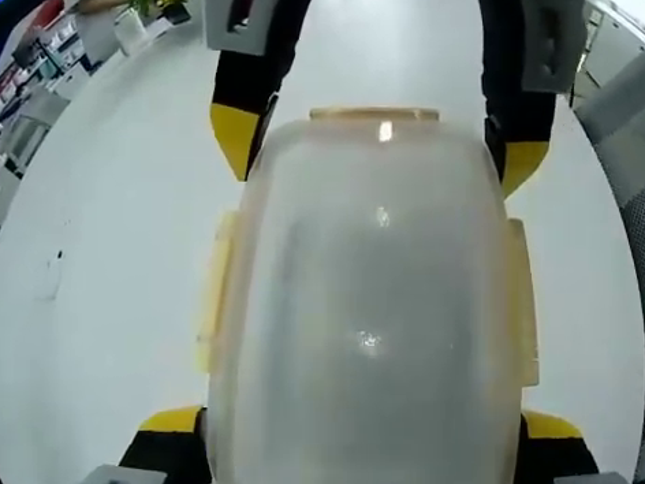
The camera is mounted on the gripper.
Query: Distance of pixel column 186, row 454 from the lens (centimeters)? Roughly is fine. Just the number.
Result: 6
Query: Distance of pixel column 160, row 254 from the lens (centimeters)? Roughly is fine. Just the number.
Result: 21
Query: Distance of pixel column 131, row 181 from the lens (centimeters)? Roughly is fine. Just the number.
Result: 26
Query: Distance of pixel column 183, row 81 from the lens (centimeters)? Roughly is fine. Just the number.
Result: 34
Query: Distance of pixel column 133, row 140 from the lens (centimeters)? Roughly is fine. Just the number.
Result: 30
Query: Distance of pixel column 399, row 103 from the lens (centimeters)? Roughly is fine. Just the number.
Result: 23
